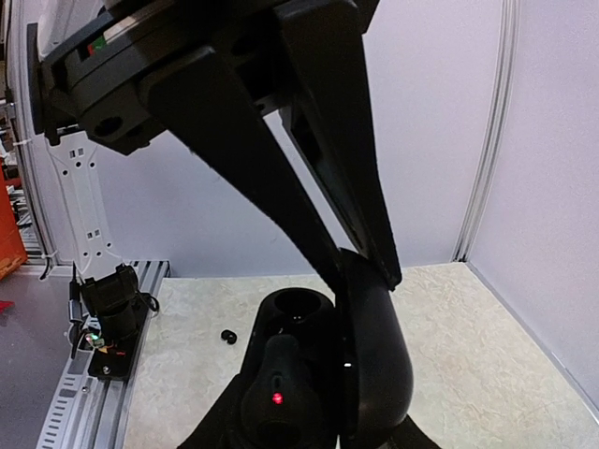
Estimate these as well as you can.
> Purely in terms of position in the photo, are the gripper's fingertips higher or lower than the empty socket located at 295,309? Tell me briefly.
In the photo, the gripper's fingertips appear lower than the empty socket located at 295,309.
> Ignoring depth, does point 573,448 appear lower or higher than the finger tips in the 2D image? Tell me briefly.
In the 2D image, point 573,448 appears lower than the finger tips.
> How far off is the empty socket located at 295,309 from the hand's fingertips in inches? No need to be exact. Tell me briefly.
About 1in straight-line.
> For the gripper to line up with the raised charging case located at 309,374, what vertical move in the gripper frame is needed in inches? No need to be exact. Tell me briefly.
Looks like 1in up.
